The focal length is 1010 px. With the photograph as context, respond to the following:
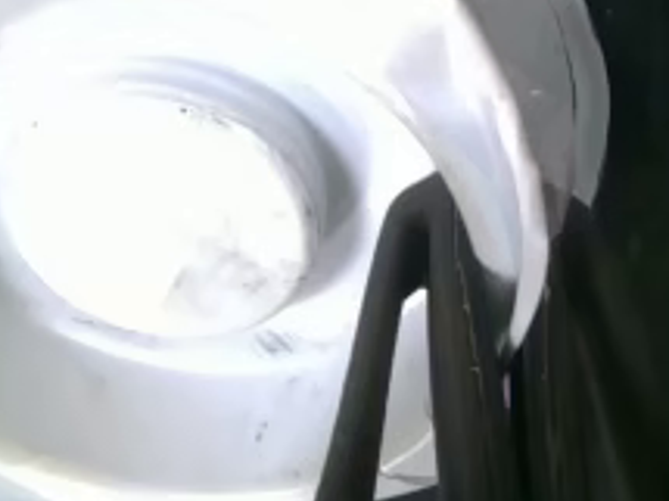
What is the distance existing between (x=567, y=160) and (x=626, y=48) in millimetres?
15

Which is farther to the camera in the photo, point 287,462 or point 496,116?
point 287,462

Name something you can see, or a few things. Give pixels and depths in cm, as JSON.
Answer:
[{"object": "white dish", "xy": [107, 262], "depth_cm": 14.2}]

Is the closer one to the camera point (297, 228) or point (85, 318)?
point (297, 228)

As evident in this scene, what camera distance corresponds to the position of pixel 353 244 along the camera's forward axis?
0.135 meters

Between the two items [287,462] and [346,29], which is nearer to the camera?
[346,29]

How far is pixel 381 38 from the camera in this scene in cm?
10.2

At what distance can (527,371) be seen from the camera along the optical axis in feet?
0.318

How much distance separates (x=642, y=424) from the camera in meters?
0.089

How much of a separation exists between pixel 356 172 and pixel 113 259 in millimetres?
37

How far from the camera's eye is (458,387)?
0.311 feet

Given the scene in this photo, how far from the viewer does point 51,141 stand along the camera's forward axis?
0.135m

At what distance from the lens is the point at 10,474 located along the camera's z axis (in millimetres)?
145

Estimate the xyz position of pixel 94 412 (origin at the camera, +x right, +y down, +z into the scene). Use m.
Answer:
(-0.035, 0.024, 0.150)

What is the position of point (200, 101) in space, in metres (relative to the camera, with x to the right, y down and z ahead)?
(-0.016, -0.018, 0.125)

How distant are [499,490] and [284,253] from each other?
0.056 m

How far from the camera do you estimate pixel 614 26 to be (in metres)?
0.111
